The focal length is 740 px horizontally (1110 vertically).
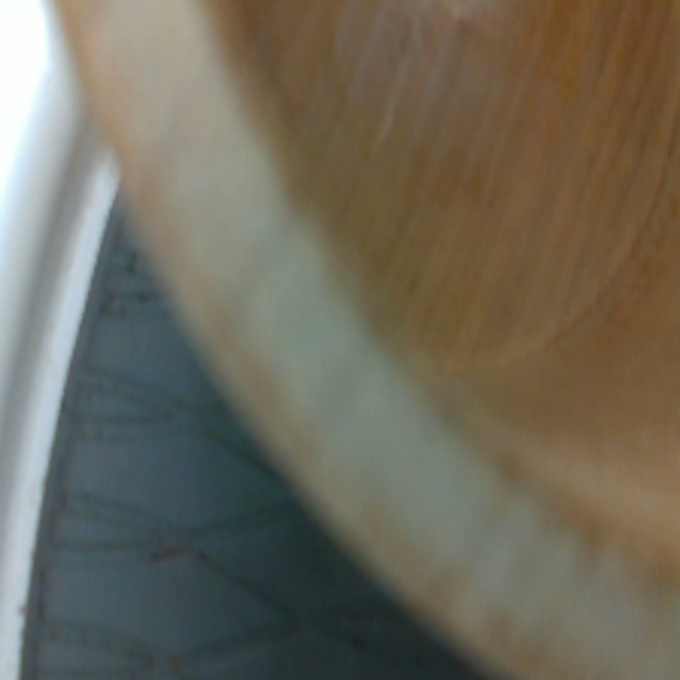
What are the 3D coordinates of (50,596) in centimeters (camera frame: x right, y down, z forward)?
(-3.6, 2.0, 9.0)

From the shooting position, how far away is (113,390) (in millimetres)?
92

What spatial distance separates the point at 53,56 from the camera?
8.6 centimetres

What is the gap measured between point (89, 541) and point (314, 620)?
0.028 m

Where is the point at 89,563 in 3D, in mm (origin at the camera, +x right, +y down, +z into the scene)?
(-32, 18, 91)

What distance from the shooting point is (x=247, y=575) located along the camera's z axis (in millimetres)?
94

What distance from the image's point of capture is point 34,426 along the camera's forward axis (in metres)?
0.090

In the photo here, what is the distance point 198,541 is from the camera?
0.093 metres

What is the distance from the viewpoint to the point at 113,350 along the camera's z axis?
9.2 cm

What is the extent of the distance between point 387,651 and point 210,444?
0.029m

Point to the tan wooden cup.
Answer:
(350, 411)

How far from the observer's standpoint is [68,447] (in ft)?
0.298

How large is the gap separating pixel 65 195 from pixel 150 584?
33 millimetres

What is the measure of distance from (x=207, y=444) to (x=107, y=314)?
0.016 meters

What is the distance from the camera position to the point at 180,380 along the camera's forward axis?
9.3 centimetres
